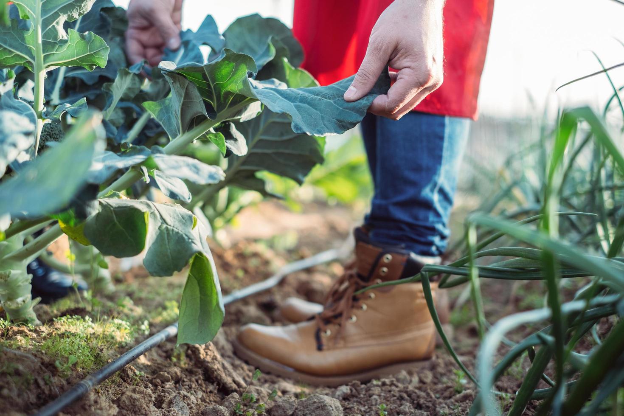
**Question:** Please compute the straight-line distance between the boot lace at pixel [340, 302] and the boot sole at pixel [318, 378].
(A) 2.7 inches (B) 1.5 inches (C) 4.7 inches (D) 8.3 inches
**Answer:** (C)

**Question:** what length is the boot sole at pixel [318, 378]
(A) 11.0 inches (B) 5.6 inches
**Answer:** (A)

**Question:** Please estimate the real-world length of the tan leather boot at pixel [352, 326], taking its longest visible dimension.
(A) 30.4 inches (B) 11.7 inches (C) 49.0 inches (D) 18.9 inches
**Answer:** (B)

